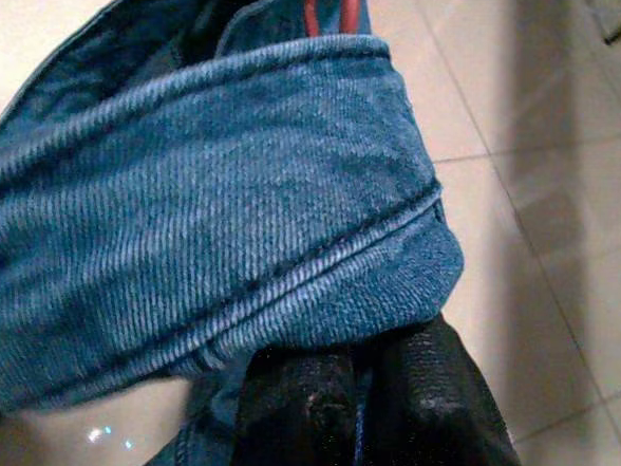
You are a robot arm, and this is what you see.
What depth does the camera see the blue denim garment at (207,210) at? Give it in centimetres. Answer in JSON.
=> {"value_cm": 6.1}
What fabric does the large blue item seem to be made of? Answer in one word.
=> Denim
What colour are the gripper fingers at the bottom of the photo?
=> The gripper fingers are black.
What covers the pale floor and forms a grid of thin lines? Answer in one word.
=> Tiles
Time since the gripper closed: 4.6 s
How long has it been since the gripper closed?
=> It has been 4.6 s since the gripper closed.
